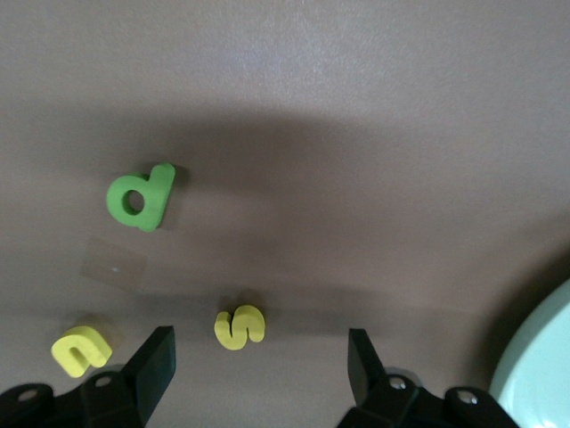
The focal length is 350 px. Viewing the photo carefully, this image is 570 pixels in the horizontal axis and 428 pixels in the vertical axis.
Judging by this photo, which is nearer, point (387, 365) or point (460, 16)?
point (460, 16)

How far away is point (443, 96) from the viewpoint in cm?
15.1

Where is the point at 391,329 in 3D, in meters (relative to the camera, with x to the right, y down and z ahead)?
(0.056, 0.061, 0.185)

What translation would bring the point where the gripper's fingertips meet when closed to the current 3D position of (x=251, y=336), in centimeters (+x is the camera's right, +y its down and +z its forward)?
(-0.8, 0.3, 1.3)

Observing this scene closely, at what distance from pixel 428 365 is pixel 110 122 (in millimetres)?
205

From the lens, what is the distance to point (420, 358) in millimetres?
190

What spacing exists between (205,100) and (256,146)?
0.030 metres

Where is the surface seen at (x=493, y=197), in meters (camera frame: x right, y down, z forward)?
(0.099, -0.009, 0.164)

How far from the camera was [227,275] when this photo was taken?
0.175m

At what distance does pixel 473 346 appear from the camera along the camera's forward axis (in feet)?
0.616

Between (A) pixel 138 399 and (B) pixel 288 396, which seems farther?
(B) pixel 288 396

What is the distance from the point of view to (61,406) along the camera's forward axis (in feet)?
0.342

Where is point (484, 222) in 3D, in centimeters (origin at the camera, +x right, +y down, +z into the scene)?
(9.6, 0.3, 16.8)

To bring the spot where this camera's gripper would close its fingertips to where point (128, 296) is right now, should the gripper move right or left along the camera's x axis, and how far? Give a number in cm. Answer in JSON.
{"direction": "left", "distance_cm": 7.1}

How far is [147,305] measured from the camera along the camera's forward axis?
179mm

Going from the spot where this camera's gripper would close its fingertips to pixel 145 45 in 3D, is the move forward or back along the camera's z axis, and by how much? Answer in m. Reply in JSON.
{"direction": "back", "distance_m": 0.021}

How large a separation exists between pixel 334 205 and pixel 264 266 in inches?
1.83

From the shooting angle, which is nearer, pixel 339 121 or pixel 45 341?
pixel 339 121

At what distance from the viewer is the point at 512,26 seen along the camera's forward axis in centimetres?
14.3

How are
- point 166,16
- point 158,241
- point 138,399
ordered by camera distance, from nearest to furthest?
point 138,399 → point 166,16 → point 158,241

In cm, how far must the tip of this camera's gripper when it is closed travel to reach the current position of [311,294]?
3.3

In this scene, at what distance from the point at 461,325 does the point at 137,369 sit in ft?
0.525

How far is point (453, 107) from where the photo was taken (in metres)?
0.152

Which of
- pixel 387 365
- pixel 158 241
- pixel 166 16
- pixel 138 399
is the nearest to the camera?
pixel 138 399

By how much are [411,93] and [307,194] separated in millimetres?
64

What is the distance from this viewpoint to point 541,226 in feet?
0.552

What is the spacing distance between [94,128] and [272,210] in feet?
0.288
